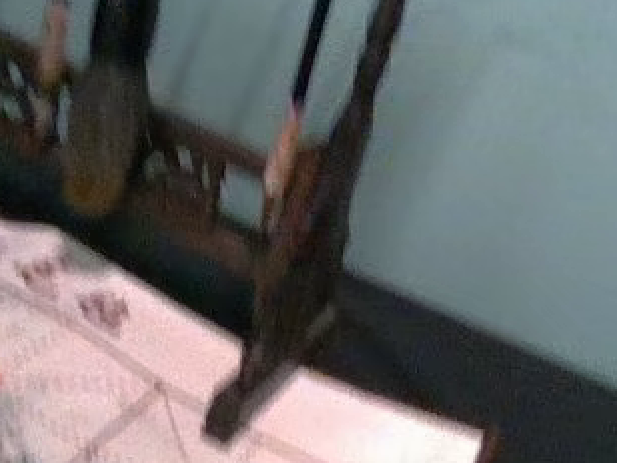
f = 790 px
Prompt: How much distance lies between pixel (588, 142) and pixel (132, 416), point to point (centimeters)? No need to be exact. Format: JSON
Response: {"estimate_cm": 26}

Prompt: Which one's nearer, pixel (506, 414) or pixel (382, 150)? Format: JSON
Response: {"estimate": "pixel (506, 414)"}

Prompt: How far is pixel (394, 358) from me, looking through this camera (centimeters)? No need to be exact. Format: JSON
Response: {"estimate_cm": 41}

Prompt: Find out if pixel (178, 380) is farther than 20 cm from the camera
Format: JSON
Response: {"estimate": true}

